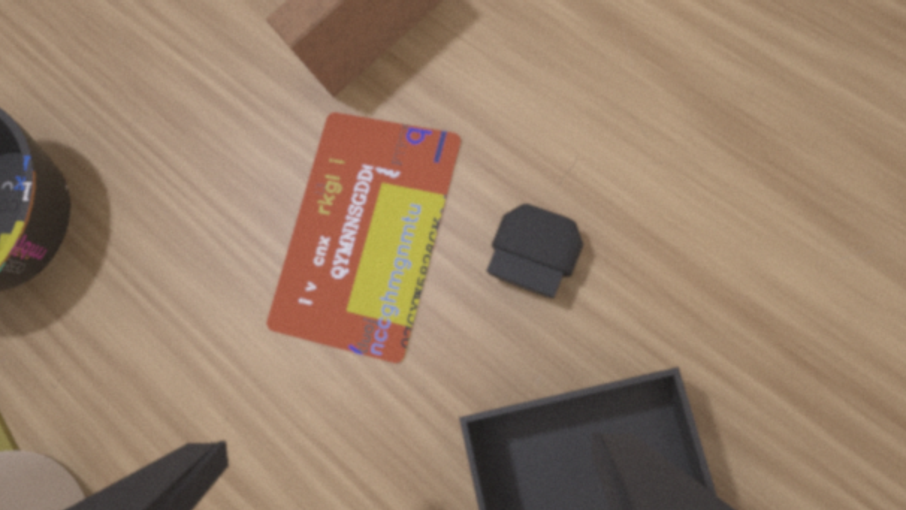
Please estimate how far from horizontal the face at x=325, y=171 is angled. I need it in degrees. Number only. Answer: 0
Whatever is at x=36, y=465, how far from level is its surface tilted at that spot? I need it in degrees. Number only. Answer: 86
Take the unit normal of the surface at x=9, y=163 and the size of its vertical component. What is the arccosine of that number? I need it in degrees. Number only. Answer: 0
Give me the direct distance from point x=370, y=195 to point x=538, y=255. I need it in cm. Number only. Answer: 7
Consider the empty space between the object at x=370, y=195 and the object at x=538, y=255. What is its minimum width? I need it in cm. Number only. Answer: 2
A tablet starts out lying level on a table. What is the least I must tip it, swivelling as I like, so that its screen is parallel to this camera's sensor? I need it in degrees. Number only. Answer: 17
